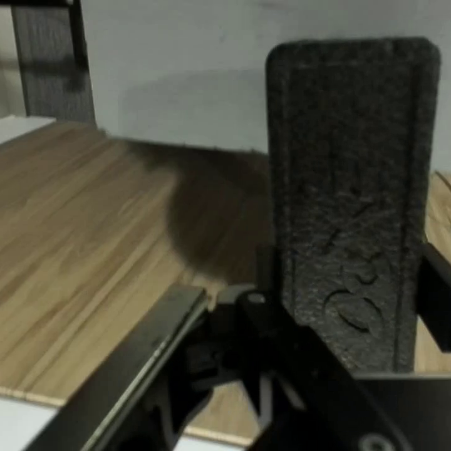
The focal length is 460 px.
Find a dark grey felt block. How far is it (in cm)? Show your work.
Location: (352, 88)
Opposite edges: (274, 204), (425, 204)
Apparent size = 425 - 274 = 151 px
Actual size ≈ 5.0 cm
Depth = focal length · actual size / apparent size = 460 · 5.0 / 151 = 15.2 cm
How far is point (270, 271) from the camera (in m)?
0.139
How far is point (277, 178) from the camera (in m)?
0.155
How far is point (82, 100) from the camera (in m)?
1.229
